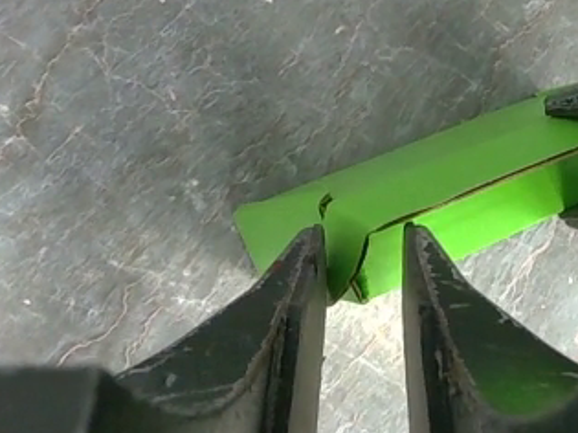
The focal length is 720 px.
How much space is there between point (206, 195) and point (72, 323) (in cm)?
5.4

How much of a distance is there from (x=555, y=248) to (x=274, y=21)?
14.2 centimetres

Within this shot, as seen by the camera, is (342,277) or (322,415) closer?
(342,277)

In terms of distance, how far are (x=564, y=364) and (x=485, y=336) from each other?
0.012 metres

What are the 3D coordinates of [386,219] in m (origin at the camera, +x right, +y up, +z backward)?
(0.021, -0.001, -0.155)

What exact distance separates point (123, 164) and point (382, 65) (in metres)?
0.092

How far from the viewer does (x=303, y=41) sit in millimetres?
235

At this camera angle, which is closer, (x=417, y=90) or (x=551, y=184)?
(x=551, y=184)

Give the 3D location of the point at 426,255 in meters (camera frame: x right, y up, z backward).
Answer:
(0.024, -0.007, -0.125)

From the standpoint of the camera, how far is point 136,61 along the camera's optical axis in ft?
0.719

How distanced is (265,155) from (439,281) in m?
0.131

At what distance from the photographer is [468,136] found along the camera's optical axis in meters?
0.192

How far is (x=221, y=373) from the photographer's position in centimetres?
8.0

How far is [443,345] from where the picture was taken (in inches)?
3.53

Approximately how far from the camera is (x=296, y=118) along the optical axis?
0.779ft

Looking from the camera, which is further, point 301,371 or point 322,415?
point 322,415

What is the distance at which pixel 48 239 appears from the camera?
217 millimetres

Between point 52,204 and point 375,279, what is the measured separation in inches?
4.17

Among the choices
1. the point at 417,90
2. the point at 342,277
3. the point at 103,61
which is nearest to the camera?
the point at 342,277

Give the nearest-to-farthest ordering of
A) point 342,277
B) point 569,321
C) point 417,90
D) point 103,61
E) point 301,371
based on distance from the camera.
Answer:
point 301,371
point 342,277
point 103,61
point 417,90
point 569,321

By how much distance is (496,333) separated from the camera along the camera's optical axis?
0.297 ft

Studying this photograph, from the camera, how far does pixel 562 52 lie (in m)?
0.270

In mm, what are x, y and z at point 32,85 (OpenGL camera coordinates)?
(-72, 38, -211)
